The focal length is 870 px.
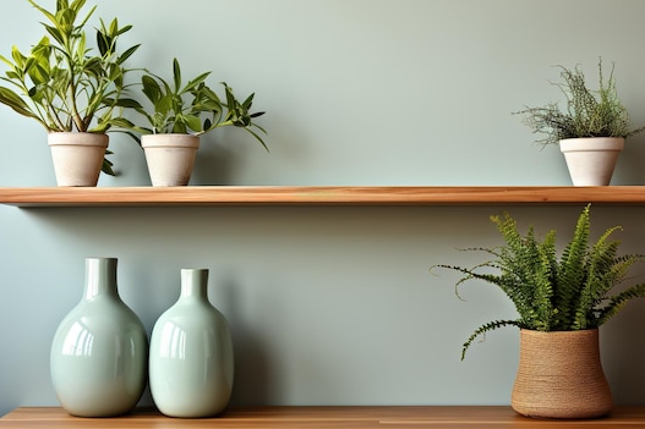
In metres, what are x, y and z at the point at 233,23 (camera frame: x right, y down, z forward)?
(-0.21, -0.45, 2.05)

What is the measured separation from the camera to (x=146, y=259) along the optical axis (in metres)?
2.04

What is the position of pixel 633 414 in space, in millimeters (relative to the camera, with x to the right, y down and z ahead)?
(681, 439, 1893)

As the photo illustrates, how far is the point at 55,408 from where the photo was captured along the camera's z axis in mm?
2004

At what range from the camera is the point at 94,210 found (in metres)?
2.05

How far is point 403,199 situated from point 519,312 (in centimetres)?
35

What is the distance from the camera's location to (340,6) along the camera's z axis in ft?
6.72

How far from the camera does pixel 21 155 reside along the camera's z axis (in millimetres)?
2045

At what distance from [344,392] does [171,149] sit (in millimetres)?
683

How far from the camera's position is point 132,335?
1.90 m

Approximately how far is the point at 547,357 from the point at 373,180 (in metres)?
0.56

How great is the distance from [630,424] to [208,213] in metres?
1.04

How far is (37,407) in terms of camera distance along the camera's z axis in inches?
79.8

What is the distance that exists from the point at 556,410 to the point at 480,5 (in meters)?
0.93

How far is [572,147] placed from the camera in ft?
6.27

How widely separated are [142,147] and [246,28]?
37 cm

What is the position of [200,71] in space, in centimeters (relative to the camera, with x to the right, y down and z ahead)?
(-28, -33, 205)

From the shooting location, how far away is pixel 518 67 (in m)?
2.04
